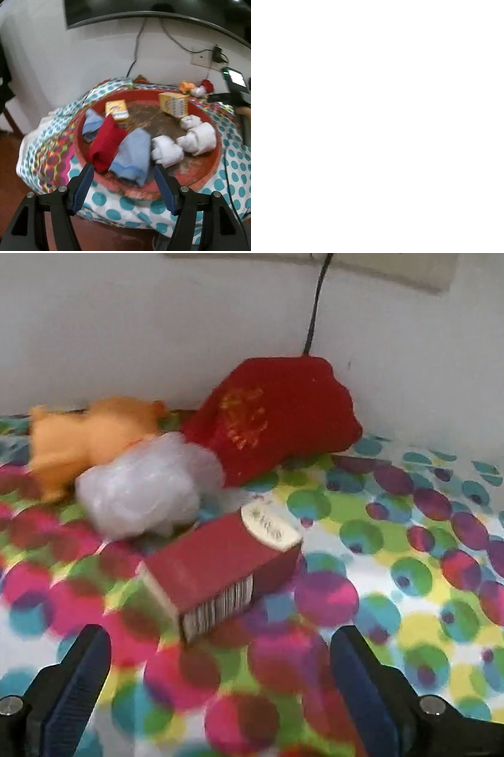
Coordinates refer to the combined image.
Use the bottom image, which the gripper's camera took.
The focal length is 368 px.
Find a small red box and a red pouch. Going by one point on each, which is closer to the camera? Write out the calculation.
Small red box: pixel (221, 578), depth ≈ 13.4 cm
Red pouch: pixel (275, 421), depth ≈ 18.0 cm
Depths: 13.4 < 18.0
Answer: small red box
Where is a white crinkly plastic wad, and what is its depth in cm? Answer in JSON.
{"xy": [143, 487], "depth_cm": 14.9}
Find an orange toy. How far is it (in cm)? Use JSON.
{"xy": [77, 439], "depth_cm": 17.4}
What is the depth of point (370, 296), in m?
0.170
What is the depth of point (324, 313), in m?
0.184
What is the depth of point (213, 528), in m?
0.149
